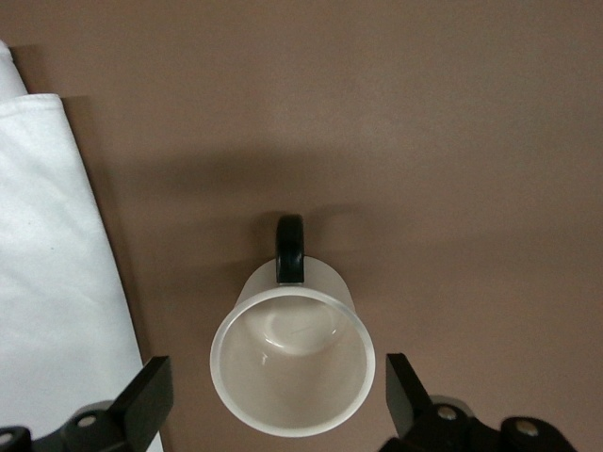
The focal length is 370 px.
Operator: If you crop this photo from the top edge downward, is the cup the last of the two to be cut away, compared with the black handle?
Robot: Yes
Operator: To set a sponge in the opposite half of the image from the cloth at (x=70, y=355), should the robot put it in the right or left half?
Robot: Right
